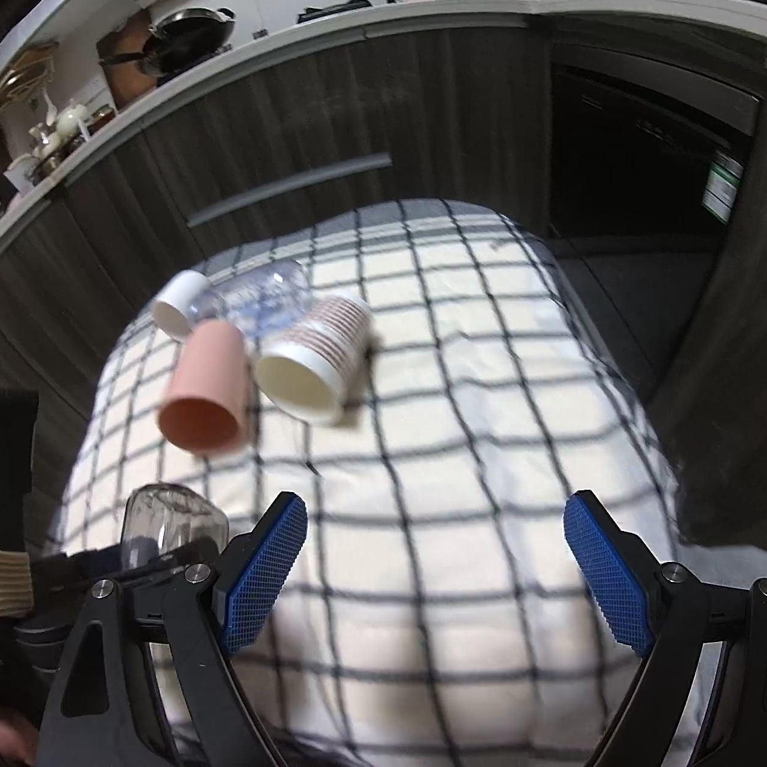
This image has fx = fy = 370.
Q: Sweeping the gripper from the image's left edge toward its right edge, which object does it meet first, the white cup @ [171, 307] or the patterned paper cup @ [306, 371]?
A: the white cup
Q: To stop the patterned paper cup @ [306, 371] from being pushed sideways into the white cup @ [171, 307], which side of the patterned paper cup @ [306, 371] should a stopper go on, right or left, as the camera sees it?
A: left
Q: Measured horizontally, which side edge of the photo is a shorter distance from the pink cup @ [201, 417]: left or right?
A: left
